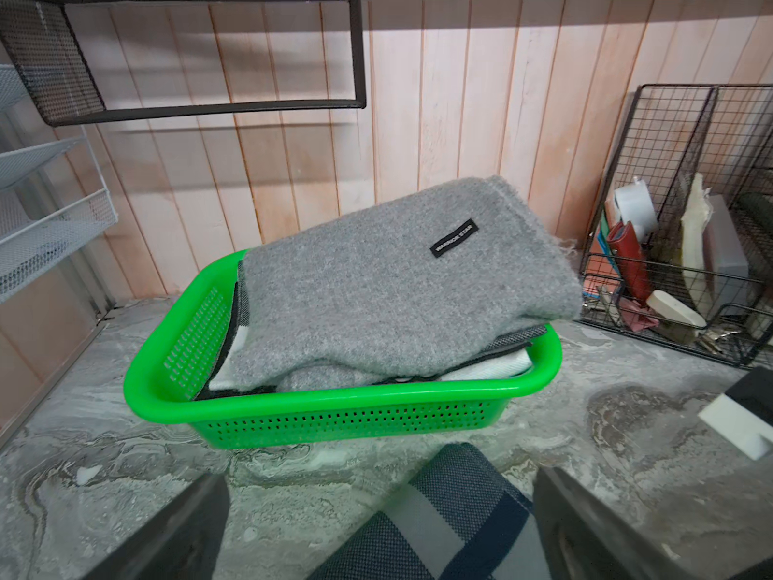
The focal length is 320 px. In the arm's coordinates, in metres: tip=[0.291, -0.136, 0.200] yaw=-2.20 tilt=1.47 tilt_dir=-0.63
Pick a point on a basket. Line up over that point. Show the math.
Basket: pixel (174, 361)
Spot straight below the gripper: below the picture
Error right in the picture ≈ -0.202 m
Error up in the picture ≈ 0.175 m
Picture right, in the arm's axes = (cos(yaw), sin(yaw)) = (cos(-2.20), sin(-2.20)) = (-0.589, -0.808)
Picture up, in the arm's axes = (-sin(yaw), cos(yaw)) = (0.808, -0.589)
Move = error right × picture right + error up × picture up = -0.202 × (-0.589, -0.808) + 0.175 × (0.808, -0.589) = (0.260, 0.060) m
Goal = tip + move = (0.291, -0.136) + (0.260, 0.060) = (0.551, -0.076) m
Distance to move = √(0.260² + 0.060²) = 0.267 m
Lined up already (within 0.02 m)? 0.267 ≥ 0.02, so no
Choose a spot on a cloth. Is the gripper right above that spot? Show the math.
Cloth: pixel (377, 295)
Spot straight below the gripper: below the picture
Error right in the picture ≈ -0.006 m
Error up in the picture ≈ 0.204 m
Picture right, in the arm's axes = (cos(yaw), sin(yaw)) = (cos(-2.20), sin(-2.20)) = (-0.589, -0.808)
Picture up, in the arm's axes = (-sin(yaw), cos(yaw)) = (0.808, -0.589)
Move = error right × picture right + error up × picture up = -0.006 × (-0.589, -0.808) + 0.204 × (0.808, -0.589) = (0.168, -0.115) m
Goal = tip + move = (0.291, -0.136) + (0.168, -0.115) = (0.459, -0.251) m
Distance to move = √(0.168² + (-0.115)²) = 0.204 m
Lined up (within 0.02 m)? 0.204 ≥ 0.02, so no
